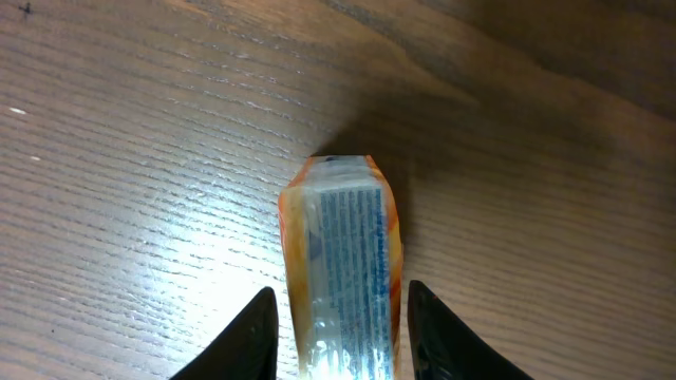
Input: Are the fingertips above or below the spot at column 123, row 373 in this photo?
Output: Above.
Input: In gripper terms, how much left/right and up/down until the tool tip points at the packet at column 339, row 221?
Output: Right by 0.1 in, then up by 1.3 in.
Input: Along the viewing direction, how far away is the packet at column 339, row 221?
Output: 3.1 in.
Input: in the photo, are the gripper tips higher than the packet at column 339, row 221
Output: No.
